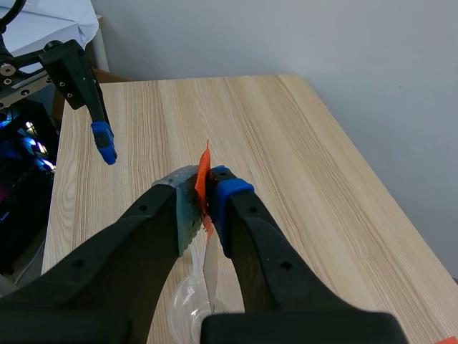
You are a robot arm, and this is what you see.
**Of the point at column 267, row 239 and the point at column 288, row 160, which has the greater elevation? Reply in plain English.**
Of the point at column 267, row 239 and the point at column 288, row 160, the point at column 267, row 239 is higher.

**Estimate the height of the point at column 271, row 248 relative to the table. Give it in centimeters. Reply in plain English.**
Measured up from the table, the point at column 271, row 248 is at 34.5 centimeters.

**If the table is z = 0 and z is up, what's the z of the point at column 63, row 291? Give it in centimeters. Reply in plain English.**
The point at column 63, row 291 is 34.9 centimeters above the table.

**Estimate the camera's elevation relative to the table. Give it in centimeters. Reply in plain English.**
The lens's height over the table is 41.1 centimeters.

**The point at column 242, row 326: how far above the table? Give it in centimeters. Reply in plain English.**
Measured up from the table, the point at column 242, row 326 is at 36.3 centimeters.

